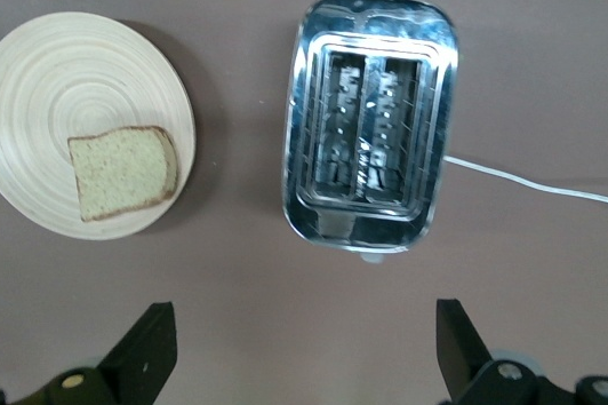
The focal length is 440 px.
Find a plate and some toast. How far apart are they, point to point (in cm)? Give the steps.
Plate: at (58, 77), depth ≈ 58.9 cm
Toast: at (120, 173), depth ≈ 60.6 cm
Offset across the image ≈ 15.0 cm
Depth offset = 60.6 - 58.9 = 1.7 cm
Total distance = √(offset across the image² + depth offset²) = √(15.0² + 1.7²) = 15.1 cm
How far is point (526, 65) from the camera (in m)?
0.573
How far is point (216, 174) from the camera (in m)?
0.620
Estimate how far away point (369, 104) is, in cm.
42.1
